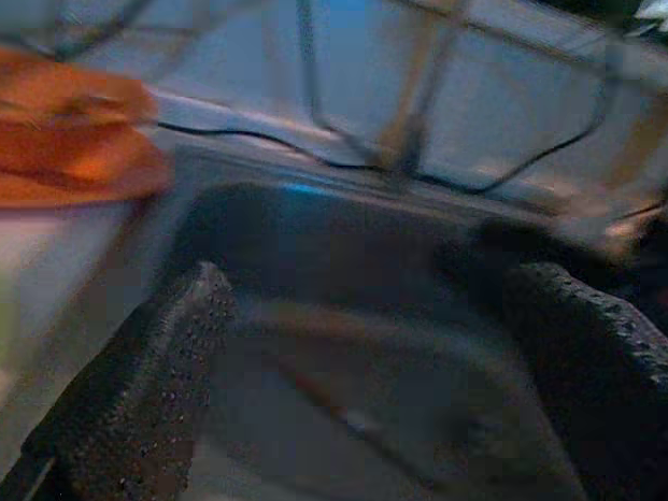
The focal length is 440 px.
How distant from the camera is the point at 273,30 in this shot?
0.455 metres

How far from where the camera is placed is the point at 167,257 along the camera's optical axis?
0.280 metres

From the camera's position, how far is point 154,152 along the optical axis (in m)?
0.384

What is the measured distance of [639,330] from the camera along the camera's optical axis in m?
0.069

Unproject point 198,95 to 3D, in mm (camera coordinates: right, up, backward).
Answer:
(-153, 175, -484)

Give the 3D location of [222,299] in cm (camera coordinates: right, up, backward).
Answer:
(-2.4, -1.0, -9.2)

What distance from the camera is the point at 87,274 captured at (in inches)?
9.32

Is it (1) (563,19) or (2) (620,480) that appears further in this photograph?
(1) (563,19)

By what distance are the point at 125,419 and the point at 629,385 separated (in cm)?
7.4

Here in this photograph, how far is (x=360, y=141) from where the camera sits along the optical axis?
52.8 cm

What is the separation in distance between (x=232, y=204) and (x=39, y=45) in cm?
24.6

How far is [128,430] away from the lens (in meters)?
0.060

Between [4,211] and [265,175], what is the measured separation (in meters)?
0.228

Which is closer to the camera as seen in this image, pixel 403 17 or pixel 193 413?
pixel 193 413

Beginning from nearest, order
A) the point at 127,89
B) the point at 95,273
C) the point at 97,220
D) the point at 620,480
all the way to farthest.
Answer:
the point at 620,480 → the point at 95,273 → the point at 97,220 → the point at 127,89

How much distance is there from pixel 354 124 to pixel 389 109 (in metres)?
0.046

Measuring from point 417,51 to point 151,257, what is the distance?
0.375 meters

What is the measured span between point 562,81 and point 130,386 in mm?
604

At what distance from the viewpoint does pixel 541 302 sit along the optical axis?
88 mm

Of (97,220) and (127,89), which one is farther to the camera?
(127,89)

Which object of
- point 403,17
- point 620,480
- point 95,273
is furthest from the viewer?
point 403,17

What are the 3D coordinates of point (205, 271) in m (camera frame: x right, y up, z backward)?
(-0.027, -0.004, -0.091)

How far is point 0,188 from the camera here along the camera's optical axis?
0.914 ft
